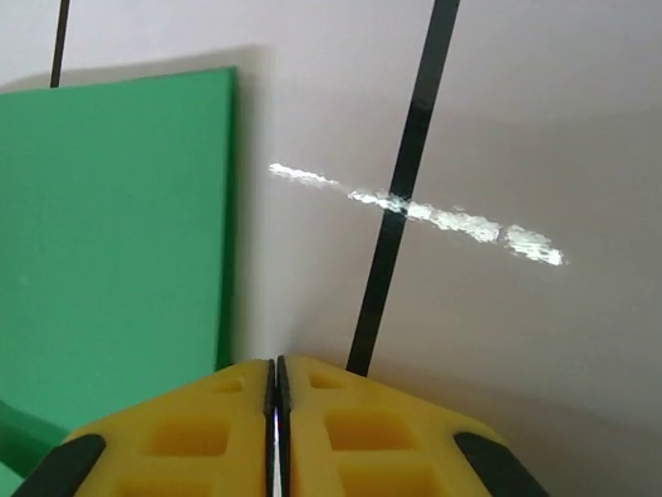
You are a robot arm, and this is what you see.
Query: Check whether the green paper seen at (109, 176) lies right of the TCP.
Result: Nope.
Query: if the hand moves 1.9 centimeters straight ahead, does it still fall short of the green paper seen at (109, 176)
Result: Yep.
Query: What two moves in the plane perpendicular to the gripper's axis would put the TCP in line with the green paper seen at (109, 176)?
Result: Left 4.1 centimeters / up 2.4 centimeters.
